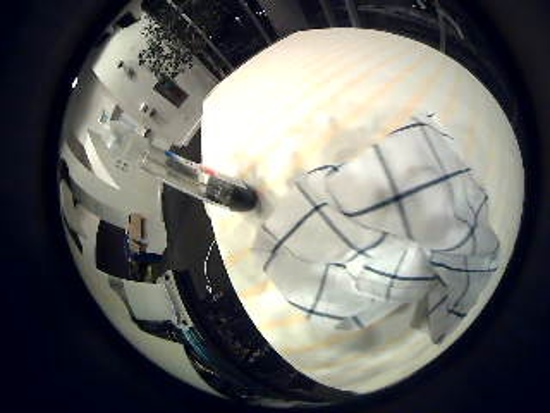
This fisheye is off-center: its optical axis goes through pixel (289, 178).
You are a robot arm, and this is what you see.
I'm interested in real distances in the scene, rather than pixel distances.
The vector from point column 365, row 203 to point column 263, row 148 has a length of 21.7 cm.
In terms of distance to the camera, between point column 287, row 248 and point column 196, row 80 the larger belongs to point column 196, row 80.
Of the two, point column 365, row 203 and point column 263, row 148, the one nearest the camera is point column 365, row 203.
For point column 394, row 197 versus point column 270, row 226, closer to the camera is point column 394, row 197.
